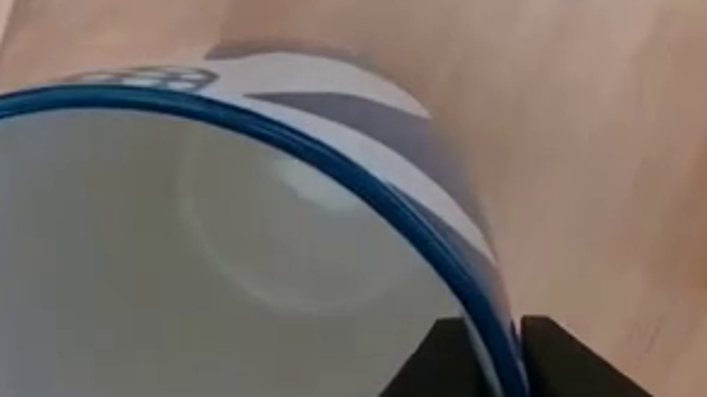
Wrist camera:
Find the distance between pixel x=497, y=129 and the camera. Reply in plain English.
=> 18.7 cm.
Along the viewing direction, how far away is pixel x=608, y=173? Reply in plain English.
=> Maybe 18.8 cm.
Pixel x=1, y=32 is how far from the camera? Reply in plain English.
=> Looks like 18.7 cm.
In this image, is pixel x=674, y=30 over 10 cm away from the camera? Return a boolean.
=> True
How far off is pixel x=139, y=47 from whoever took this picture? Reply in plain English.
=> 18.6 cm.
Quick check: how far is pixel x=654, y=83 from pixel x=1, y=32? Reply in plain English.
=> They're about 15.2 cm apart.
Compute the depth of pixel x=410, y=114 in camera coordinates. Reply in plain English.
=> I'd say 18.6 cm.
